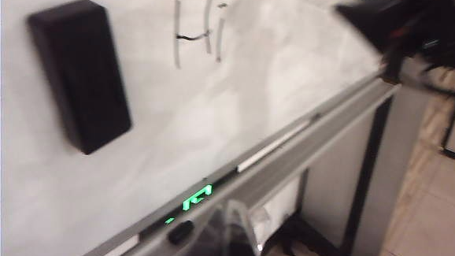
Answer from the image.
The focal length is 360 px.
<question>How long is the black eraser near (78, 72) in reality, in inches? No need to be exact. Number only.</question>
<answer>5</answer>
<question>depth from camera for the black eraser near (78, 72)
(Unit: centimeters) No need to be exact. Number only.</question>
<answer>28</answer>
